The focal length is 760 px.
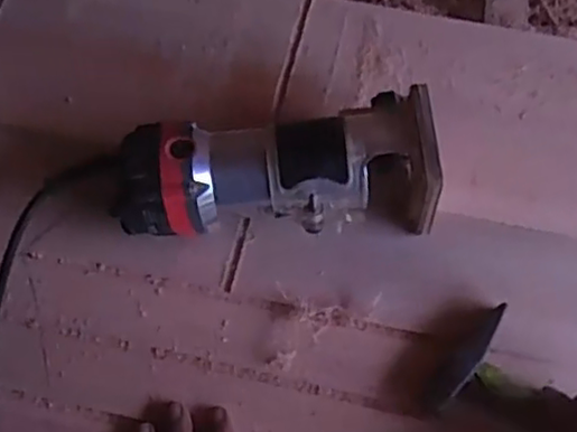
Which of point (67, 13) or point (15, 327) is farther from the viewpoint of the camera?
point (67, 13)

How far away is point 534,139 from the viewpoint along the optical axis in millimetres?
607

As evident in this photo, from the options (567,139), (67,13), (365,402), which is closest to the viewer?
(365,402)

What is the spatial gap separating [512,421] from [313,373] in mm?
138

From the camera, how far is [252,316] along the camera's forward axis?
21.76 inches

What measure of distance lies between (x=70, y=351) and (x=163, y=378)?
0.07 m

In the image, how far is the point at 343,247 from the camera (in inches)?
22.43

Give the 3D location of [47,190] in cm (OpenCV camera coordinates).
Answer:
(-17.5, -1.8, 55.8)

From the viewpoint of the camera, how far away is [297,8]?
66.6 centimetres

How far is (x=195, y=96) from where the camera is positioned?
0.63 m

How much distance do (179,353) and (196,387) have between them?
2.8cm

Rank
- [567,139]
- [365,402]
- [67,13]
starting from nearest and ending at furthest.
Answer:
[365,402], [567,139], [67,13]

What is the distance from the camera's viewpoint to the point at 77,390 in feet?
1.76

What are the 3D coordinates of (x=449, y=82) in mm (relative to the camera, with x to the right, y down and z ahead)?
(131, -109, 626)

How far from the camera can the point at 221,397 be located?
52.8 centimetres

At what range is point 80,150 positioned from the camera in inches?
24.44

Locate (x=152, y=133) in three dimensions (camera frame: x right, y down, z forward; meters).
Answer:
(-0.093, -0.056, 0.530)

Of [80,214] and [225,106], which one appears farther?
[225,106]

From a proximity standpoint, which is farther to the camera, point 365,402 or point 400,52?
point 400,52

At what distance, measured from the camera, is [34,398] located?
53.1cm

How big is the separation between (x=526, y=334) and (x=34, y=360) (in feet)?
1.14

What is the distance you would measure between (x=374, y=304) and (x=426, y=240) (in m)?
0.07

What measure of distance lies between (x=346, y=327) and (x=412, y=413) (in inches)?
2.94
